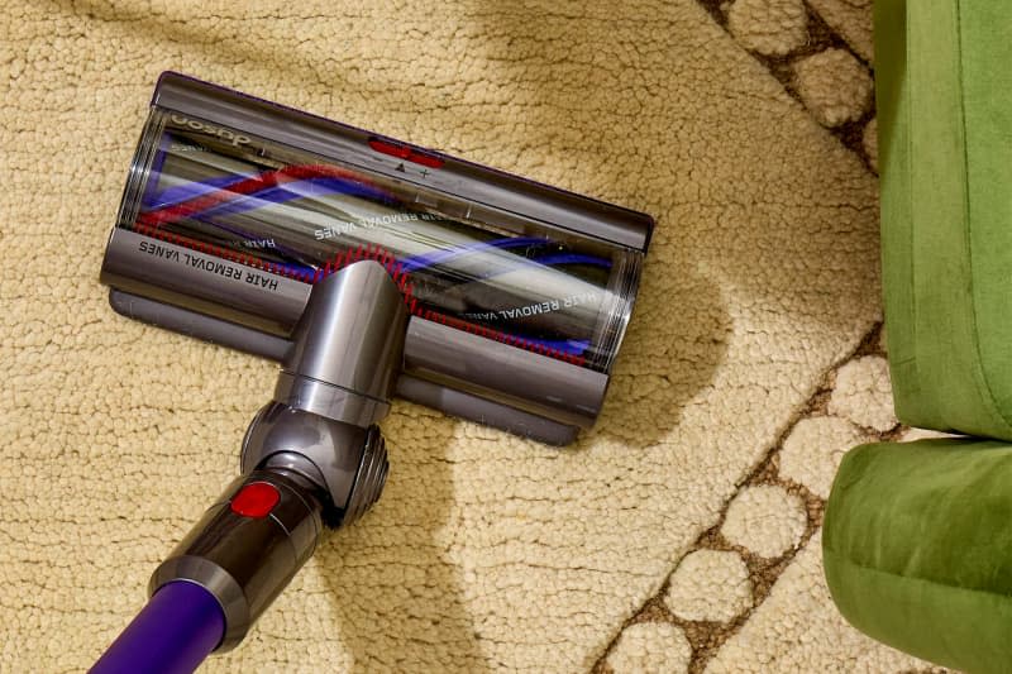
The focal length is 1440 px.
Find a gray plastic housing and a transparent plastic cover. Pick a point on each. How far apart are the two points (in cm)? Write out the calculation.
Gray plastic housing: pixel (428, 345), depth: about 69.0 cm
Transparent plastic cover: pixel (385, 229), depth: about 68.2 cm
Offset in the image plane: about 5.9 cm
Depth offset = 69.0 - 68.2 = 0.8 cm
Total distance = sqrt(offset in the image plane^2 + depth offset^2) = sqrt(5.9^2 + 0.8^2) = 6.0 cm
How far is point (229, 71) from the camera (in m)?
0.749
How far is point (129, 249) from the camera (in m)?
0.683
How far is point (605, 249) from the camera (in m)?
0.691
